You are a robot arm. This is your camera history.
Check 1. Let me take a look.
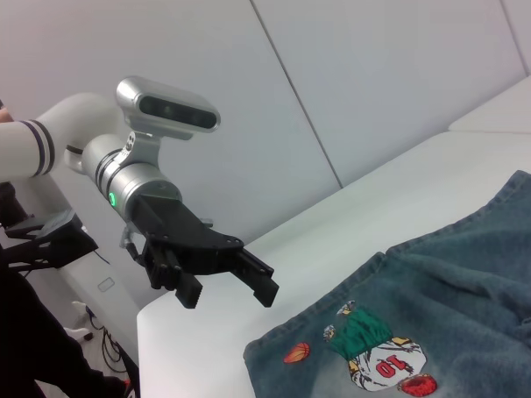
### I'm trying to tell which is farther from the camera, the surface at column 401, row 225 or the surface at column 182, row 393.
The surface at column 401, row 225.

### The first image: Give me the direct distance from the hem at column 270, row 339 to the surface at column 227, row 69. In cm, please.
44.2cm.

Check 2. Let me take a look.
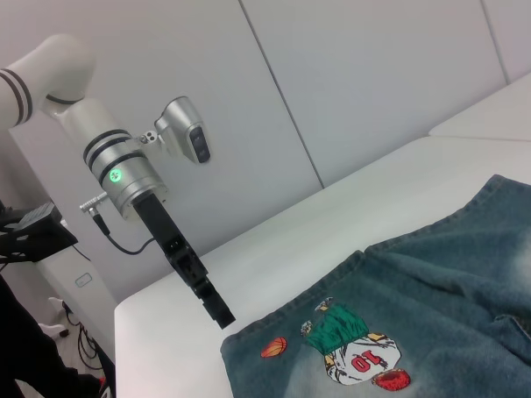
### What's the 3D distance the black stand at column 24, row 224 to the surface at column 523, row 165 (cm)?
127.0cm.

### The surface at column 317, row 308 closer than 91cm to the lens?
Yes.

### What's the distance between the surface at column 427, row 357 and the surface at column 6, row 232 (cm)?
135.6cm.

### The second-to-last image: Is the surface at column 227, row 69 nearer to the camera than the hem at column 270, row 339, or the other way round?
The hem at column 270, row 339.

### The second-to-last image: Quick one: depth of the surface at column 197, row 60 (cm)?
80.1cm.

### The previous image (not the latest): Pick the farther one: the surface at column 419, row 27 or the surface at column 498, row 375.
The surface at column 419, row 27.

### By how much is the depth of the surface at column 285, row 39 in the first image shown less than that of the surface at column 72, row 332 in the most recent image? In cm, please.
161.5cm.

